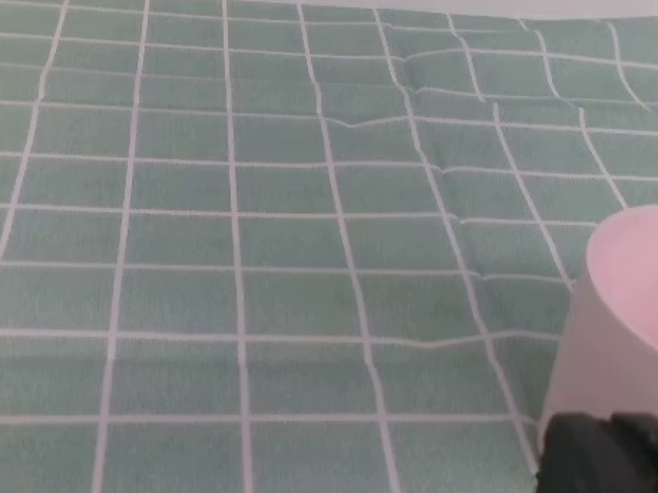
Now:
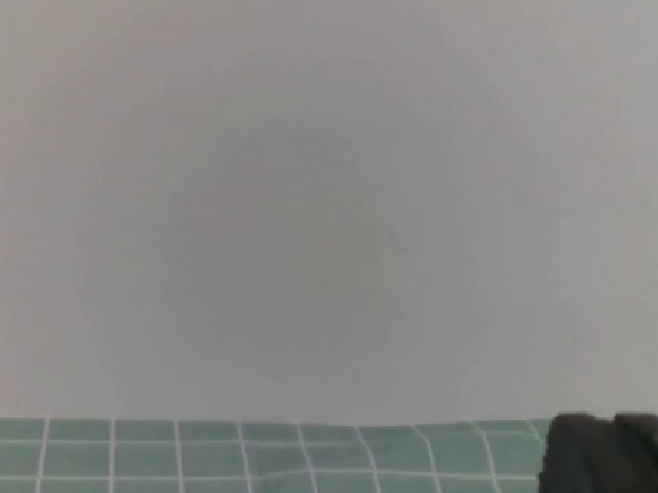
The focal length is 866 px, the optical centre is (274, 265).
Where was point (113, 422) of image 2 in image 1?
[225, 1]
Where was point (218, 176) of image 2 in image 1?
out of view
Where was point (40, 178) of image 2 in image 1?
out of view
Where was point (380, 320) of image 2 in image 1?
out of view
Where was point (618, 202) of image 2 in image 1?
out of view
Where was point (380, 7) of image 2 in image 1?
out of view
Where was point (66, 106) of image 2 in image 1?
out of view
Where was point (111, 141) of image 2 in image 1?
out of view
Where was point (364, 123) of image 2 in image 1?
out of view
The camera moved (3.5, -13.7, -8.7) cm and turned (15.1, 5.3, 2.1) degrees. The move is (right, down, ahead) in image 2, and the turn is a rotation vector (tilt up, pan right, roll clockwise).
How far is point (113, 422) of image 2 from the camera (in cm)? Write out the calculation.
Same point in image 1: (225, 1)
Lens distortion: small
With the camera's turn undone = (225, 1) rotated by (-15.1, -5.3, -2.1) degrees = (142, 239)
Shift in y = 239 - 422 = -183 px
Pixels from centre = 239 - 265 = -26 px
Depth = (focal length × move down - pixels from centre × move ahead) / shift = (866 × (-13.7) - (-26) × (-8.7)) / (-183) = (-11864.2 - 226.2) / (-183) = -12090.4 / (-183) = 66.1 cm
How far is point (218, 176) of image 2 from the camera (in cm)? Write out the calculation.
Same point in image 1: out of view, so can't triangulate
Depth ≈ 61.6 cm
